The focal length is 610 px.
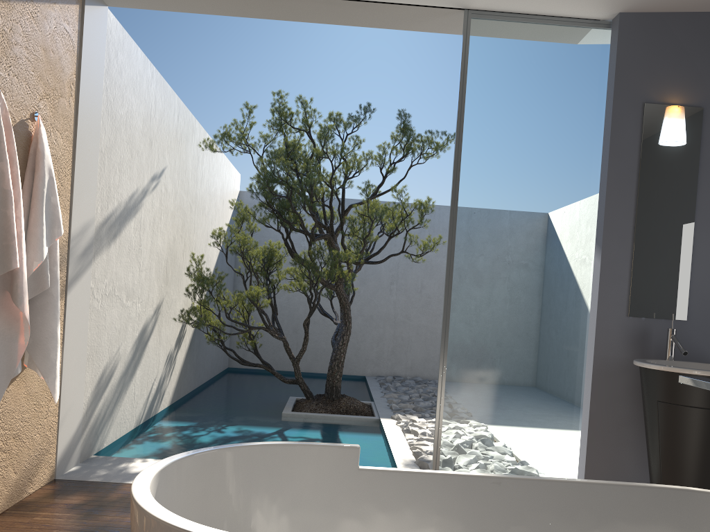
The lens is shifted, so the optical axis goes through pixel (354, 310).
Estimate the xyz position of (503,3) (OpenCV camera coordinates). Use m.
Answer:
(0.87, -1.80, 3.59)

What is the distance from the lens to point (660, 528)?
6.82 feet

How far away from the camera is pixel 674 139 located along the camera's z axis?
358 cm

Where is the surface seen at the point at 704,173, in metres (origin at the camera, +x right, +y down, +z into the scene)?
(2.09, -0.82, 3.66)

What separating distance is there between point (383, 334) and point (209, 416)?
4.09m

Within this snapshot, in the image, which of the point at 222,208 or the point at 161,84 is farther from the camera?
the point at 222,208

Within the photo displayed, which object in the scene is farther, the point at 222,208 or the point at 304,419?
the point at 222,208

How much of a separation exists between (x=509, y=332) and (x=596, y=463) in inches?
36.8

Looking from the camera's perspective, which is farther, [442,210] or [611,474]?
[442,210]

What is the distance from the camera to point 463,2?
11.9 ft

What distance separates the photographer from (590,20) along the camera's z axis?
3.72m

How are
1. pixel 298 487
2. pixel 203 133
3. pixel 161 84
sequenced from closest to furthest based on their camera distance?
1. pixel 298 487
2. pixel 161 84
3. pixel 203 133

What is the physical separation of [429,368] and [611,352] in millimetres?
6032

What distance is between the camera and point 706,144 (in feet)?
12.0

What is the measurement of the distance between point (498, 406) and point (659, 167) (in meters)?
1.72

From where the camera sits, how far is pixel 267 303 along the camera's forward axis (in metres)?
5.96

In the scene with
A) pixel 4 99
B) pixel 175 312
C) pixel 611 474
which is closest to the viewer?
pixel 4 99

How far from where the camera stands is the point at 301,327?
958 centimetres

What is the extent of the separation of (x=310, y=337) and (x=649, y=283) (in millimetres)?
6447

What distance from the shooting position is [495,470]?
12.4 feet

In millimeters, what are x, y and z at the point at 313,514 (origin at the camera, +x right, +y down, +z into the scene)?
(-138, 681, 2045)

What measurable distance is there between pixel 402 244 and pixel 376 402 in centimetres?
319

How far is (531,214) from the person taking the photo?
3.75 m
